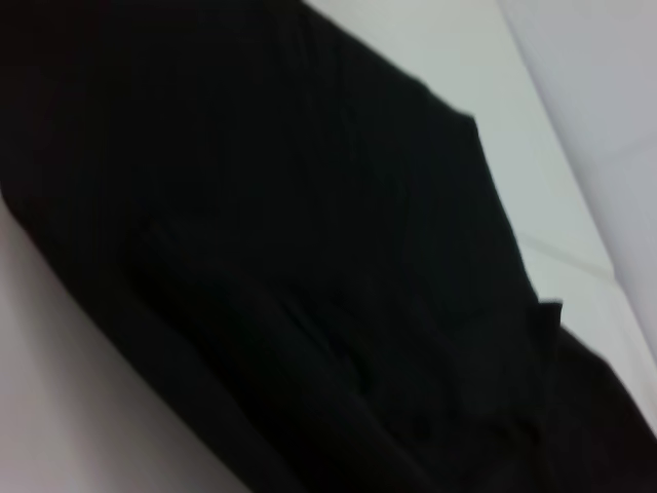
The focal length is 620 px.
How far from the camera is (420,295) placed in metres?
0.435

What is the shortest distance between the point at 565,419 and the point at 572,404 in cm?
2.8

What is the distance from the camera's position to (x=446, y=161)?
56.4cm

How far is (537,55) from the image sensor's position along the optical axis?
3.416ft

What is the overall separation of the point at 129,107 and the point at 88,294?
105 millimetres

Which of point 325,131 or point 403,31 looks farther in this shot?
point 403,31

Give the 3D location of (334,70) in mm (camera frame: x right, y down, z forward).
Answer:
(10, -139, 484)

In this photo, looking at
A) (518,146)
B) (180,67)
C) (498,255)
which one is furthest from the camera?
(518,146)

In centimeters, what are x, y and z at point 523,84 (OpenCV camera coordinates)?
(31.0, -25.6, 97.1)

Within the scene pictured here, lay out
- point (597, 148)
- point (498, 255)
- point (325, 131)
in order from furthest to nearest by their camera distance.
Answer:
point (597, 148), point (498, 255), point (325, 131)

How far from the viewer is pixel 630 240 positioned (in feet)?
2.946

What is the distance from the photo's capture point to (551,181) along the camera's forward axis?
2.781 ft

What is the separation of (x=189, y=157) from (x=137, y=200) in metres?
0.049

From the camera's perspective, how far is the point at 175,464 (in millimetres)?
241

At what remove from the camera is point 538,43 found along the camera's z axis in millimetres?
1043

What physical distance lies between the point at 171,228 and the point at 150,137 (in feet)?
0.169

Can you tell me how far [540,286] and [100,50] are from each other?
0.489 metres

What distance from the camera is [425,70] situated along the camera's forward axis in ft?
2.164

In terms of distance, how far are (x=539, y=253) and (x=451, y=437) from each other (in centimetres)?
35.1

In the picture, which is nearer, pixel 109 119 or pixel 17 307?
pixel 17 307

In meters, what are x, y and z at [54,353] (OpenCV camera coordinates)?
(-0.095, 0.037, 0.225)

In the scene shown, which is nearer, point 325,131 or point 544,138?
point 325,131

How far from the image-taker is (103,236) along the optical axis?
0.260 meters
